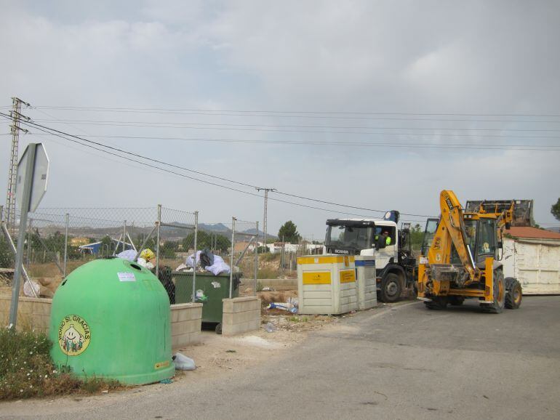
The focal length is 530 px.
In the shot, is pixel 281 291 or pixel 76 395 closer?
pixel 76 395

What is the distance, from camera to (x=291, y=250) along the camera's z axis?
30578mm

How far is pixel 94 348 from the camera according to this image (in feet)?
19.9

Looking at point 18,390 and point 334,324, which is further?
point 334,324

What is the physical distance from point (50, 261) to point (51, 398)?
259 inches

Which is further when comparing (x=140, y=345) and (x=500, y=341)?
(x=500, y=341)

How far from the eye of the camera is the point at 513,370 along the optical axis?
7.95 meters

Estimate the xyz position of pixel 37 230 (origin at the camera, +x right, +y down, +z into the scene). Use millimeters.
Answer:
(-5005, 428, 10992)

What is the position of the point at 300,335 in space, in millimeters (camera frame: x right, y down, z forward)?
(430, 2604, 11055)

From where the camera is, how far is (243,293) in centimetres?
1802

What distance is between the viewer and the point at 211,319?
10719 mm

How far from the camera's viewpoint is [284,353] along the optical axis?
9062 mm

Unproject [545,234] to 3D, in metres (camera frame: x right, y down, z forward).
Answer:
(13.47, 1.23, 26.98)

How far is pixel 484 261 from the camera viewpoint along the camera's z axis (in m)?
15.6

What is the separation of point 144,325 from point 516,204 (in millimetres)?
18327

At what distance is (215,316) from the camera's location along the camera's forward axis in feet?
35.2

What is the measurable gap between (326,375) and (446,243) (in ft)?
30.7

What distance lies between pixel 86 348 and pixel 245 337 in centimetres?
437

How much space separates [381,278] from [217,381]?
1187 cm

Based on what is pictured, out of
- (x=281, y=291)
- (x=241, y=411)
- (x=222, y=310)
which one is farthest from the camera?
(x=281, y=291)

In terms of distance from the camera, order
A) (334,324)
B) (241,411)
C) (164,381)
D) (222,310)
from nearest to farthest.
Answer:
(241,411) < (164,381) < (222,310) < (334,324)

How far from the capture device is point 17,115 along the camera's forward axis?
79.3 feet

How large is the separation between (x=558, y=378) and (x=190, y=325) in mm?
5618
